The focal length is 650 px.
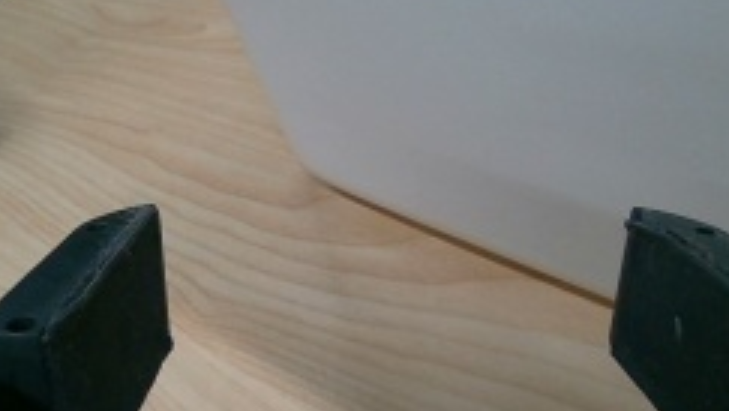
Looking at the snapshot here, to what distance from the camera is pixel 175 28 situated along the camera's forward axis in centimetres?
44.9

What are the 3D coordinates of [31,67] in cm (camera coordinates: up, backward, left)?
(10.1, -46.8, 24.3)

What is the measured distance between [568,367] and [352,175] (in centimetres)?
10.6

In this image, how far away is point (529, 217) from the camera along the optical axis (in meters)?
0.202

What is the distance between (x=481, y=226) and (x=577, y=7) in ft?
0.321

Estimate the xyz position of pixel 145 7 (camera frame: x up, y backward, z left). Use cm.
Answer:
(14.8, -48.6, 16.4)

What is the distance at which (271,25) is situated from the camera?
0.215m

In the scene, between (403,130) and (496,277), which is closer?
(403,130)

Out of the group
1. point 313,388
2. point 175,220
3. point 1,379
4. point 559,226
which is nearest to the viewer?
point 1,379

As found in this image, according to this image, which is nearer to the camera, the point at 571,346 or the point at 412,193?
the point at 571,346

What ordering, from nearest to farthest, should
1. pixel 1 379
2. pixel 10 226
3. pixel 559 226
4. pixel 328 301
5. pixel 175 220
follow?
pixel 1 379 → pixel 559 226 → pixel 328 301 → pixel 175 220 → pixel 10 226

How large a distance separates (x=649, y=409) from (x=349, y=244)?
12.5cm

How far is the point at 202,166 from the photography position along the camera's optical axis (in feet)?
1.085

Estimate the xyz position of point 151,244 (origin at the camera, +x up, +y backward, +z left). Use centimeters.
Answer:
(-0.6, -9.3, 3.1)

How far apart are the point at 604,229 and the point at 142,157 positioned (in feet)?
0.828

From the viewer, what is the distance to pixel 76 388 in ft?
0.227

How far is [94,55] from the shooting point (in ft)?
1.485

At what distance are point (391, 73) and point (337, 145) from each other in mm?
60

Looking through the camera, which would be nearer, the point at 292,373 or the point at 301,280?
the point at 292,373

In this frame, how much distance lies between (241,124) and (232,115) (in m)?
0.012

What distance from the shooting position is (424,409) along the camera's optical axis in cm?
20.9

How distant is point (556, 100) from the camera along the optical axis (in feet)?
0.525

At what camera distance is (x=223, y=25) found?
433 millimetres
